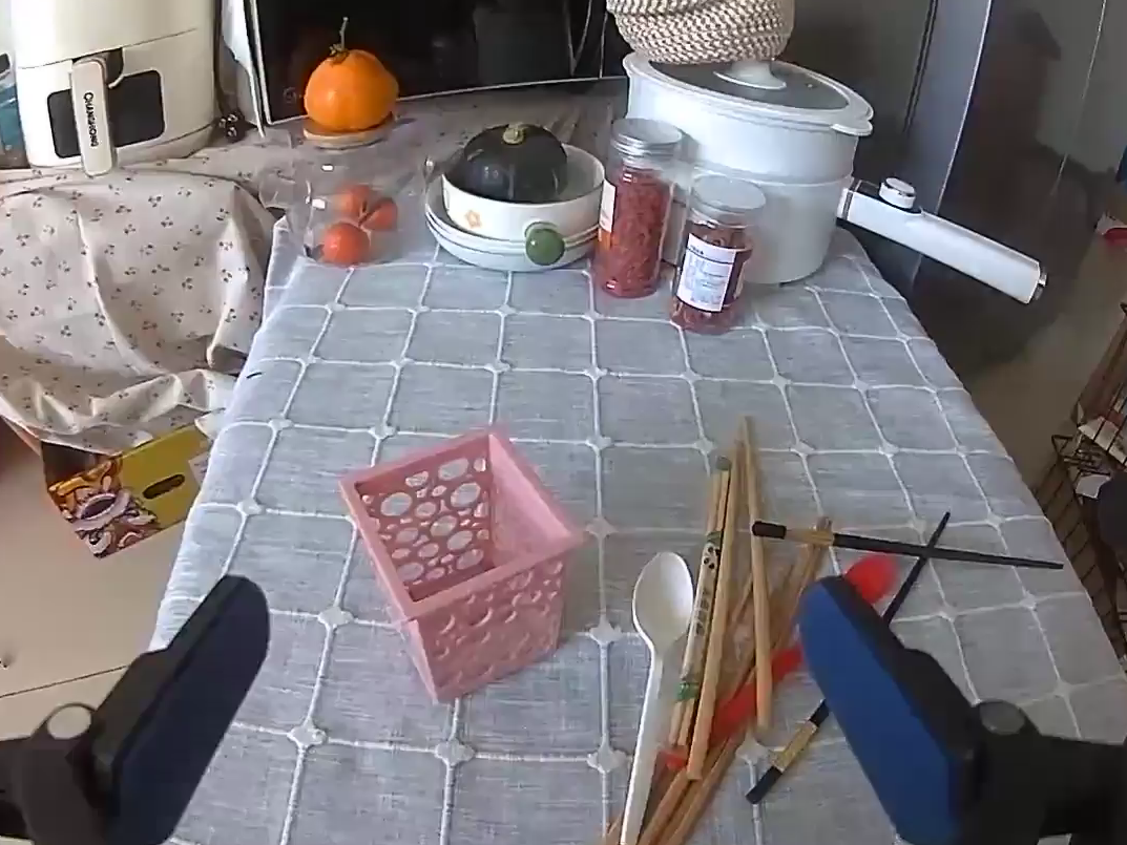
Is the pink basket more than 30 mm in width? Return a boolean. True
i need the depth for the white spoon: 334 mm.
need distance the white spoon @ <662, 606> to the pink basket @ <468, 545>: 110 mm.
